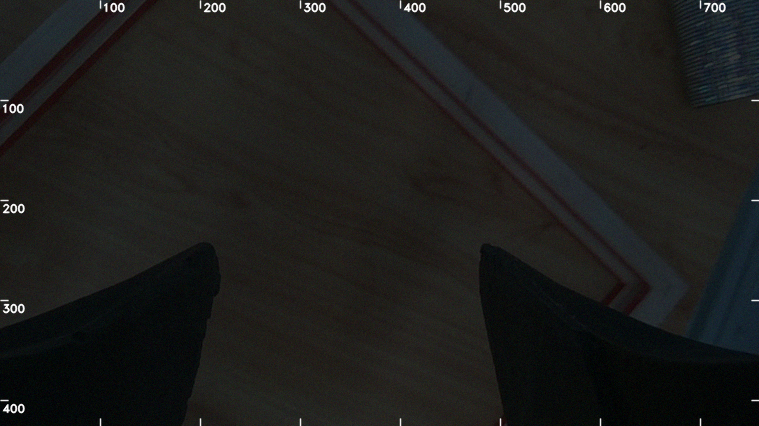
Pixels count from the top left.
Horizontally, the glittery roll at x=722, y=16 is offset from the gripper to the right.
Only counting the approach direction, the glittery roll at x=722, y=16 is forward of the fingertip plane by 14.9 centimetres.
